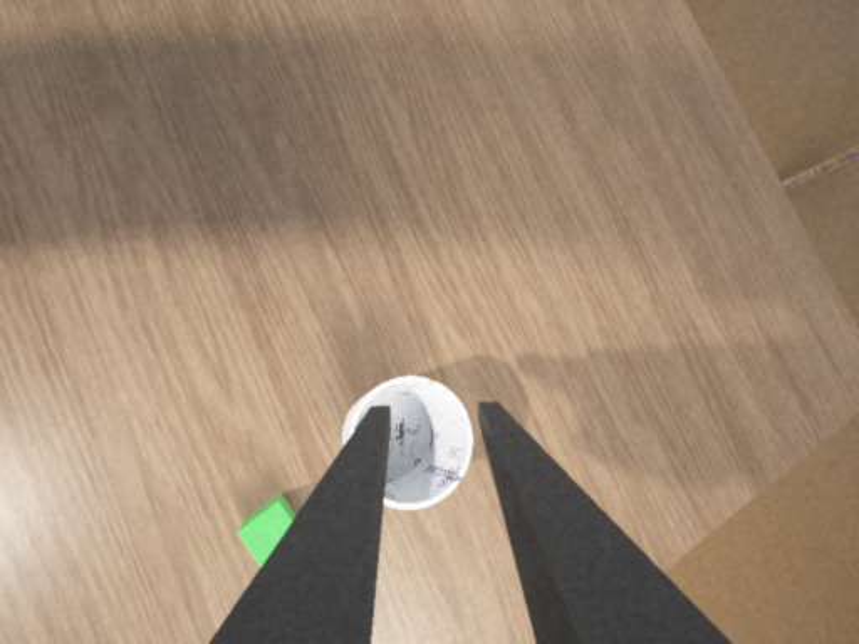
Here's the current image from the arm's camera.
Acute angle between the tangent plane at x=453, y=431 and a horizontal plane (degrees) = 88 degrees
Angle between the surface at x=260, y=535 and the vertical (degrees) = 90 degrees
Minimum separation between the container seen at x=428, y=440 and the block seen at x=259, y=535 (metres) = 0.036 m
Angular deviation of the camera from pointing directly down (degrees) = 20 degrees
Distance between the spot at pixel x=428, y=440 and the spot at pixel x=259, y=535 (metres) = 0.097 m
